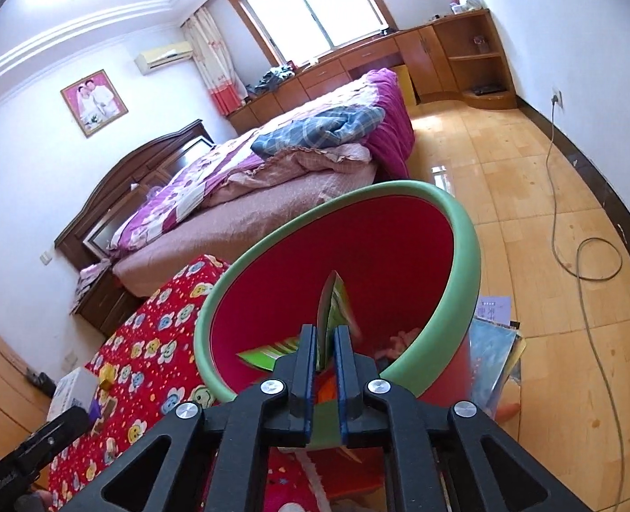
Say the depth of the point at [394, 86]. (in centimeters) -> 130.4 centimeters.
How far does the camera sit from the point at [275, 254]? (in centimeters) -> Looks like 32.2 centimeters.
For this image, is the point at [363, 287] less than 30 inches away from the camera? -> yep
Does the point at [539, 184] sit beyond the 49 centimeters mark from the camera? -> yep
